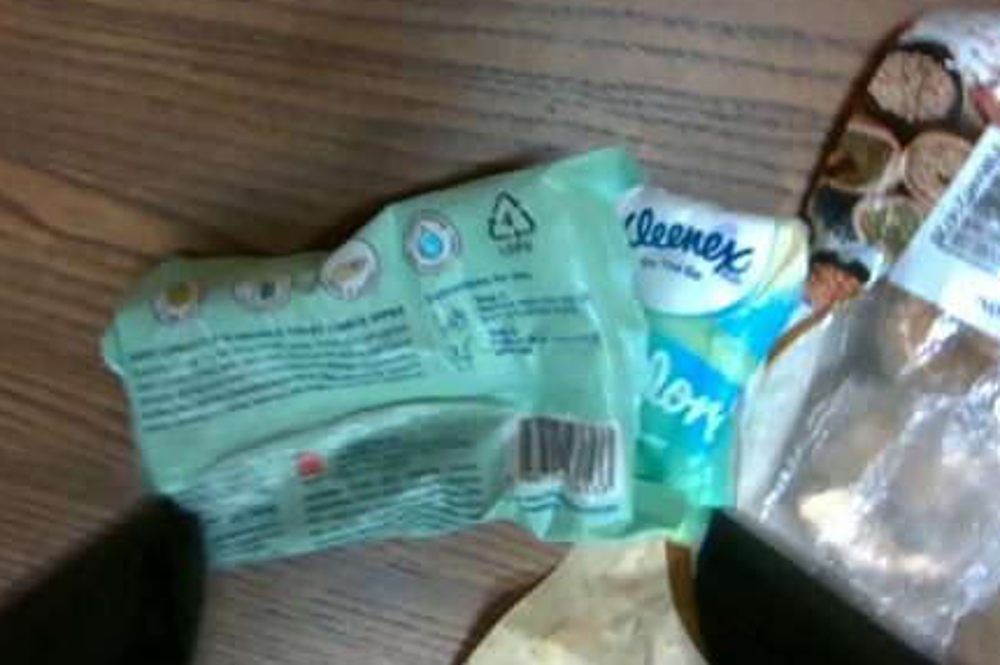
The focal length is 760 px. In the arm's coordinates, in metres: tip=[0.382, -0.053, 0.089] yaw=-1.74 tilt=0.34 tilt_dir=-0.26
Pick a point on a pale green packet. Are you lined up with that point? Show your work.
Pale green packet: pixel (384, 387)
Going straight down, the gripper lands at: (429, 400)
Offset right in the image ≈ -0.010 m
Offset up in the image ≈ 0.002 m
Image right, in the arm's axes = (cos(yaw), sin(yaw)) = (cos(-1.74), sin(-1.74)) = (-0.168, -0.986)
Image up, in the arm's axes = (-sin(yaw), cos(yaw)) = (0.986, -0.168)
Move = offset right × image right + offset up × image up = -0.010 × (-0.168, -0.986) + 0.002 × (0.986, -0.168) = (0.004, 0.010) m
Target = tip + move = (0.382, -0.053) + (0.004, 0.010) = (0.386, -0.043) m
Distance to move = √(0.004² + 0.010²) = 0.011 m
Lined up (within 0.02 m)? 0.011 < 0.02, so yes
